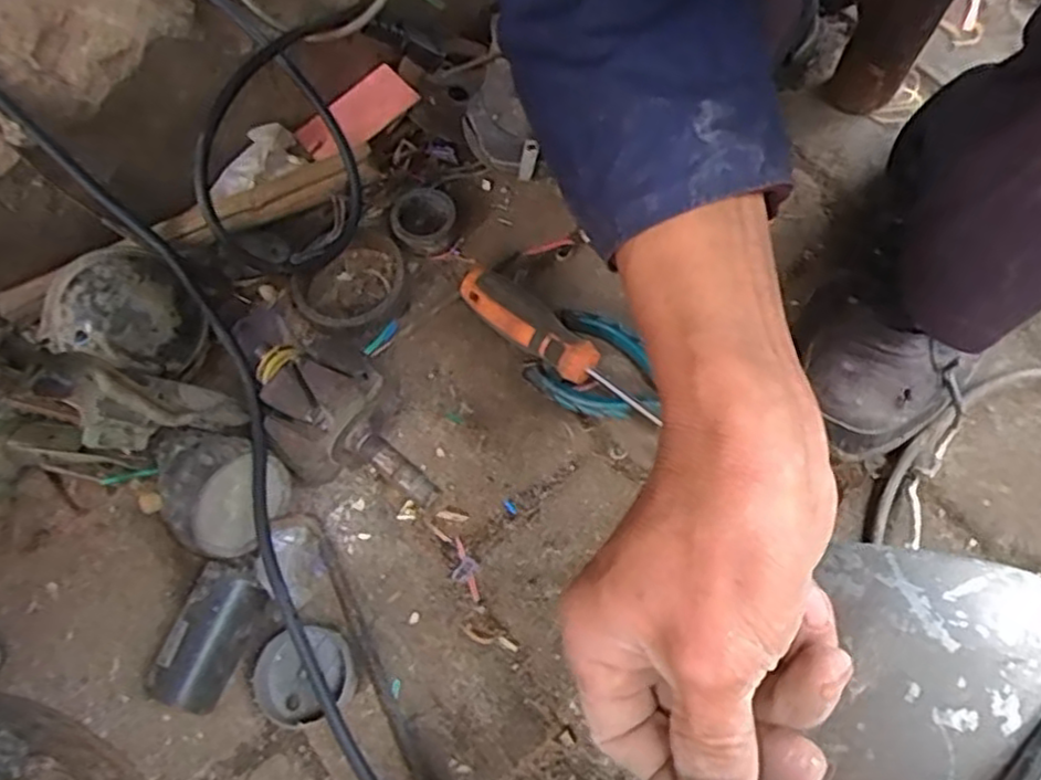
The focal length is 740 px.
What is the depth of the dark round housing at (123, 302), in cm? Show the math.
Edge pixels: (38, 330), (209, 330)
True size ~ 10.6 cm
Apparent size = 209 - 38 = 171 px
Depth = focal length * true size / apparent size = 740 * 10.6 / 171 = 45.9 cm
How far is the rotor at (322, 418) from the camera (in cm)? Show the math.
Edge pixels: (235, 324), (431, 504)
True size ~ 16.2 cm
Apparent size = sqrt((431 - 235)**2 + (504 - 324)**2) = 266 px
Depth = focal length * true size / apparent size = 740 * 16.2 / 266 = 45.1 cm
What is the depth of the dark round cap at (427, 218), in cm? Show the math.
Edge pixels: (423, 187), (423, 256)
True size ~ 5.0 cm
Apparent size = 256 - 187 = 69 px
Depth = focal length * true size / apparent size = 740 * 5.0 / 69 = 53.6 cm
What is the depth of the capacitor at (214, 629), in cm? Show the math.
Edge pixels: (248, 568), (171, 707)
True size ~ 9.2 cm
Apparent size = sqrt((248 - 171)**2 + (707 - 568)**2) = 159 px
Depth = focal length * true size / apparent size = 740 * 9.2 / 159 = 42.8 cm
